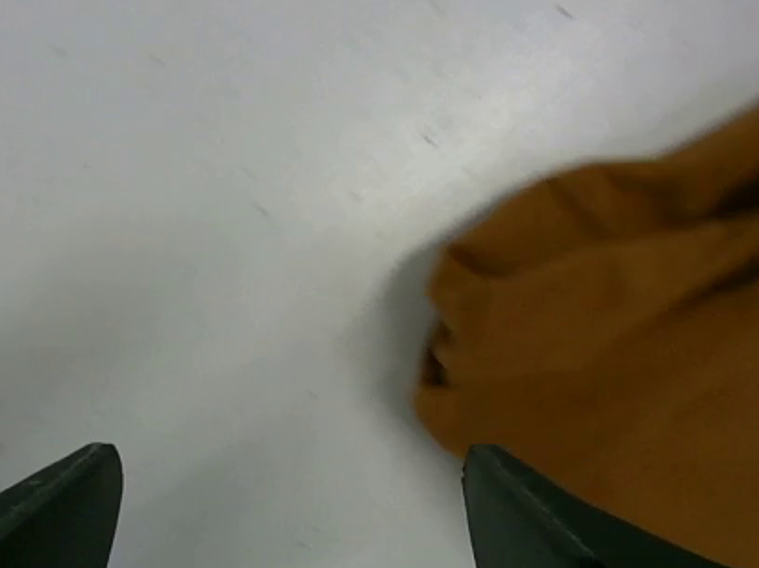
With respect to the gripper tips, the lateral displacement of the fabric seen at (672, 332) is 140 millimeters right.
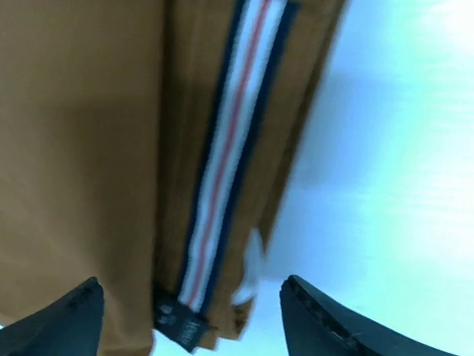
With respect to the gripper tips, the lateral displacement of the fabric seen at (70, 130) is 40 millimeters left.
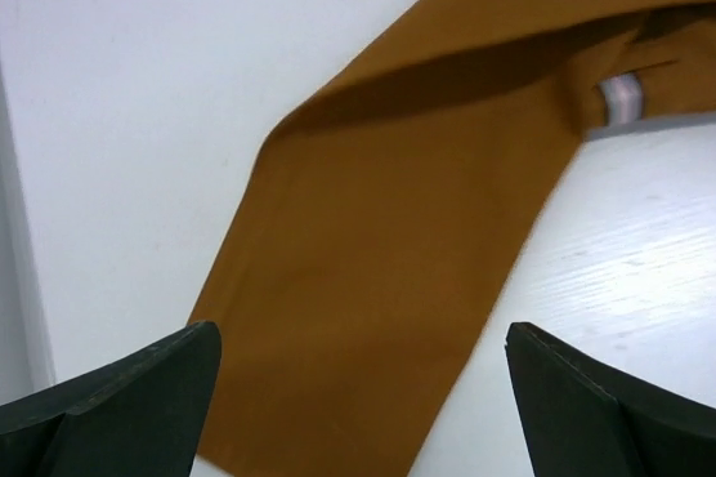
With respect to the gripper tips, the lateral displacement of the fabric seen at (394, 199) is 14 millimeters right.
